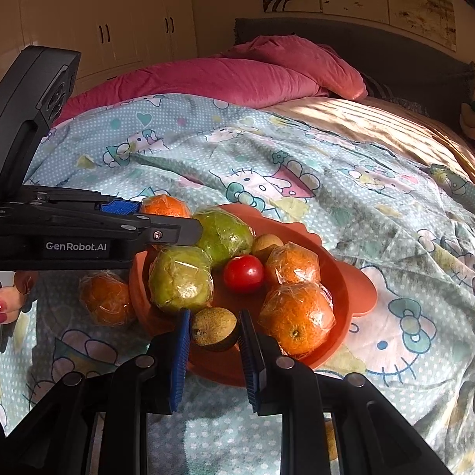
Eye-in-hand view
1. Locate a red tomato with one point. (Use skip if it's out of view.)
<242, 273>
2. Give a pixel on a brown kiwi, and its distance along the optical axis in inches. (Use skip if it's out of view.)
<212, 328>, 4.1 inches
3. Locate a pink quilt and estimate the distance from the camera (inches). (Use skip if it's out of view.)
<209, 73>, 17.8 inches
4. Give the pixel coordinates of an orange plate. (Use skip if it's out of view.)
<342, 289>
